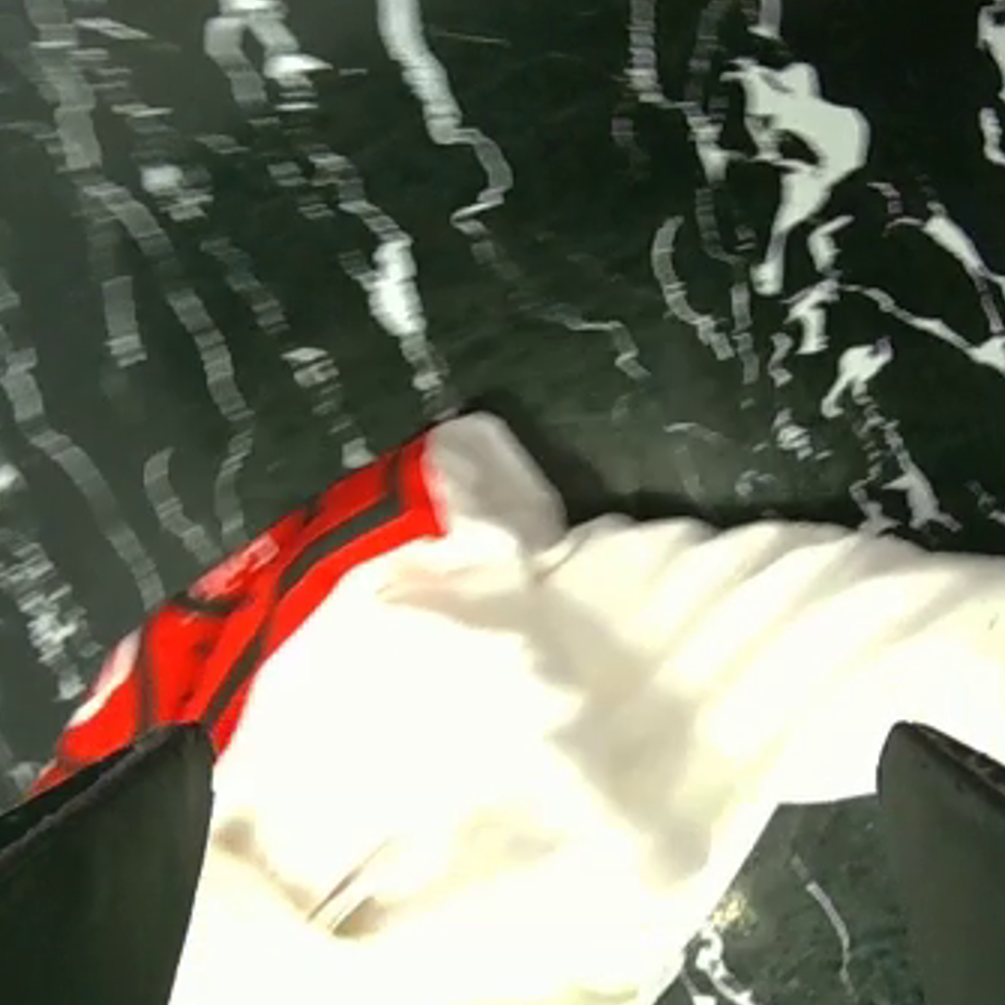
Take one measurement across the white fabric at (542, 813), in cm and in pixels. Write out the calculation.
Actual size ≈ 15.9 cm
Edges: (386, 559), (654, 996)
Apparent size = √((654 - 386)² + (996 - 559)²) = 513 px
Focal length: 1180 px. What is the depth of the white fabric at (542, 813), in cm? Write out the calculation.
Distance = focal length · actual size / apparent size = 1180 · 15.9 / 513 = 36.6 cm
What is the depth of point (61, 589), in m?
0.429
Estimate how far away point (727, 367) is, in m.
0.327
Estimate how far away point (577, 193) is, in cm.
32.5
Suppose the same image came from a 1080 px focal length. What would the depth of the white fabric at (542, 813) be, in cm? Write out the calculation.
Distance = focal length · actual size / apparent size = 1080 · 15.9 / 513 = 33.5 cm
